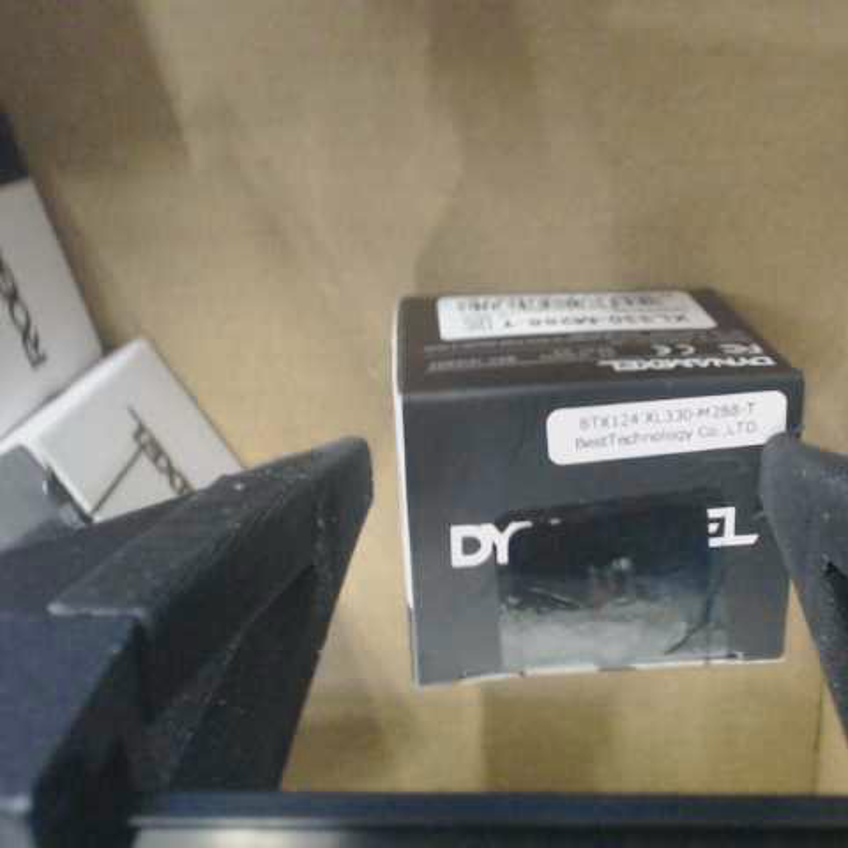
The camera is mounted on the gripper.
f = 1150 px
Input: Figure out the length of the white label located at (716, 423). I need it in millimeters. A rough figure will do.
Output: roughly 34 mm
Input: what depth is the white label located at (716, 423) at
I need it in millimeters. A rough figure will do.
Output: roughly 159 mm
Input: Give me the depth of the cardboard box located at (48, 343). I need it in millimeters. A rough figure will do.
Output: roughly 190 mm
